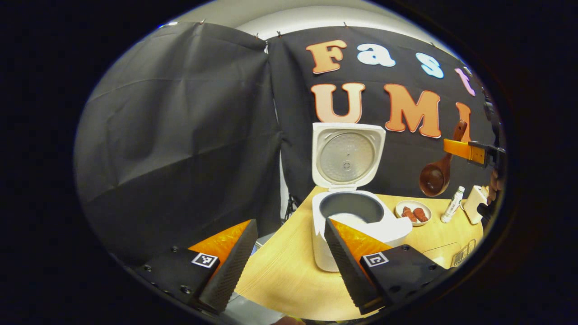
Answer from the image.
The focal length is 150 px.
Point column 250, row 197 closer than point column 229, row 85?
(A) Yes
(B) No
B
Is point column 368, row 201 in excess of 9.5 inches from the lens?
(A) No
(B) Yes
B
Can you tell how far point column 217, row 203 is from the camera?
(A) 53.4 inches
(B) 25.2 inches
B
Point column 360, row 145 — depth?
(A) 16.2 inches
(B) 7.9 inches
A
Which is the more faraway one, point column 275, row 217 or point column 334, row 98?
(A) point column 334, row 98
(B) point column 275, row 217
B
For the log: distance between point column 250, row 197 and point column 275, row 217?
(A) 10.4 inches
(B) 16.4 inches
B
